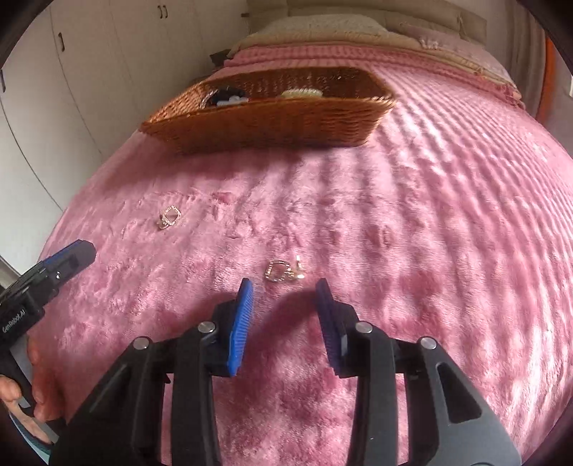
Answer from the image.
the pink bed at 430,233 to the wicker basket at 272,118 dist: 16.6 cm
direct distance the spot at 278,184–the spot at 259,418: 17.6 cm
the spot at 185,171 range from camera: 22.6 cm
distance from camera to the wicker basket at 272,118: 18.4 cm
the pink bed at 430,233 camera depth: 14.0 cm
